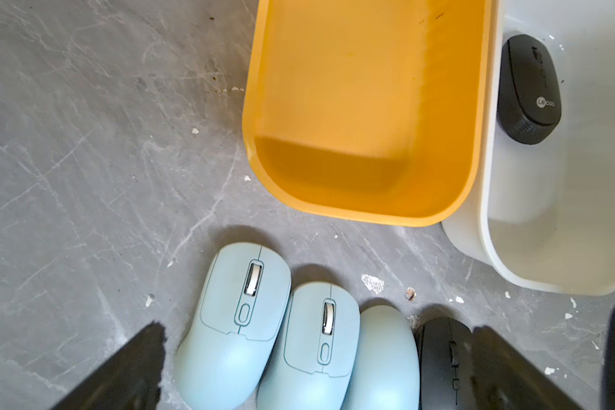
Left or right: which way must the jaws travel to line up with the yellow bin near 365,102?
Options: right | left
right
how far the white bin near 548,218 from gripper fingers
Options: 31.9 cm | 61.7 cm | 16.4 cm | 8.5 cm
31.9 cm
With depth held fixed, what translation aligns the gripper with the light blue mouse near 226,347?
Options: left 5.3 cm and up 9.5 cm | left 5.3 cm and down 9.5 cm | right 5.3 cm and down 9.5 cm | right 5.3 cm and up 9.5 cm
left 5.3 cm and down 9.5 cm
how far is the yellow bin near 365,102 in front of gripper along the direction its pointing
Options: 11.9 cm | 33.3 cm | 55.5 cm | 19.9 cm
19.9 cm
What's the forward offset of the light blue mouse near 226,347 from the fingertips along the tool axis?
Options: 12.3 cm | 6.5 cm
6.5 cm
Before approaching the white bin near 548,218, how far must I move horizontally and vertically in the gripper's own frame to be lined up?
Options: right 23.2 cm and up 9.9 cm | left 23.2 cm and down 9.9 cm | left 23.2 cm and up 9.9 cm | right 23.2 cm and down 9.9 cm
right 23.2 cm and down 9.9 cm
